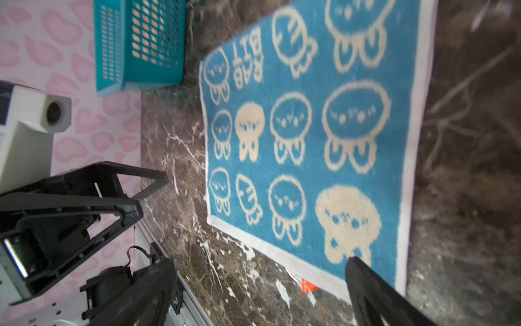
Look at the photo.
If the camera panned right, would the teal basket located at <140, 27>'s distance from the centre of the view grow? -> yes
Measured horizontally, which side edge of the photo is a shorter distance from the teal basket located at <140, 27>: left or right? -> left
